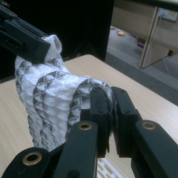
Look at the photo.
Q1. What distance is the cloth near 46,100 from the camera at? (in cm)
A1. 10.2 cm.

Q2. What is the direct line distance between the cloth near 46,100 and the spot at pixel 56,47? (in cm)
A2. 6.9 cm.

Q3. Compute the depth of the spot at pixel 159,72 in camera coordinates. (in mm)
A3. 1807 mm.

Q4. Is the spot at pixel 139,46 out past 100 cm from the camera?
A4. Yes.

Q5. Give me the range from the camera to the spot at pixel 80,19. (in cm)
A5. 139.2 cm.

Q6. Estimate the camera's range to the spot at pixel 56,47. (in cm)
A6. 15.3 cm.

